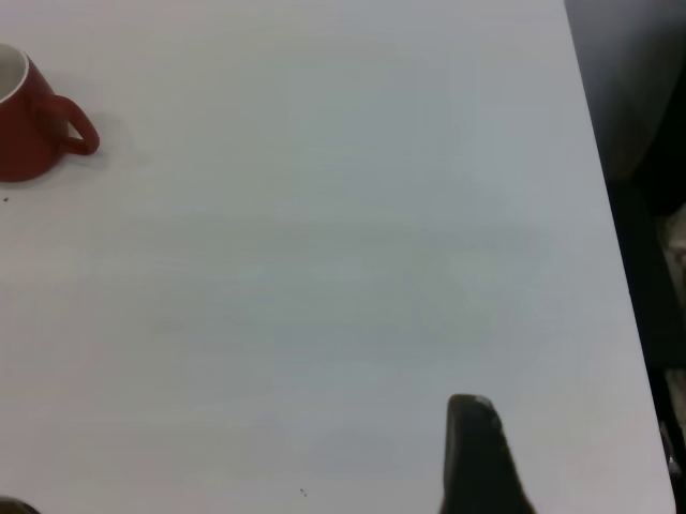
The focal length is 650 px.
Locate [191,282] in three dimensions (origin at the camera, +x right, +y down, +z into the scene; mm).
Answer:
(-117, 16, 526)

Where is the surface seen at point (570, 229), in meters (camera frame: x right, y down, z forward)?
(0.196, -0.028, 0.549)

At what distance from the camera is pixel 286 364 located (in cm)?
49.2

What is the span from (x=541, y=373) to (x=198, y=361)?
0.257 meters

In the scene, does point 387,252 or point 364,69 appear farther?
point 364,69

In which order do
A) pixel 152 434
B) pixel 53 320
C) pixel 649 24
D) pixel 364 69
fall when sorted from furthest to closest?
1. pixel 649 24
2. pixel 364 69
3. pixel 53 320
4. pixel 152 434

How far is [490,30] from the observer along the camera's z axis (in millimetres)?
662

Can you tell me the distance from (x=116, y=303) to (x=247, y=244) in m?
0.113

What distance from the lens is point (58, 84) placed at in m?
0.626

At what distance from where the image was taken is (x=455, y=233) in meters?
0.548

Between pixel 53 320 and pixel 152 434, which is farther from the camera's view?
pixel 53 320

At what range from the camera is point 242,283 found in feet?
1.723

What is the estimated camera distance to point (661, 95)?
1.071 meters

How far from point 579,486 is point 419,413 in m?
0.117

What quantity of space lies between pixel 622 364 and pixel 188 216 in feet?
1.196

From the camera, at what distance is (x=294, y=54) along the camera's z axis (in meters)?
0.646

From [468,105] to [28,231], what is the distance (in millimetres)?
405

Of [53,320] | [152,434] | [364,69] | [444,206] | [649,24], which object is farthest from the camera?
[649,24]

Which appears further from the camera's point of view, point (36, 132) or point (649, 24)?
point (649, 24)

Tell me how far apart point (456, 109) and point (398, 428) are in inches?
12.08

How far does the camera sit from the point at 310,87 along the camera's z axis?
0.626m

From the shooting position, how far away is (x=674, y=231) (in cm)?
95.0

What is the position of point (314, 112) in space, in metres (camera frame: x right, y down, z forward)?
(-0.021, -0.140, 0.610)
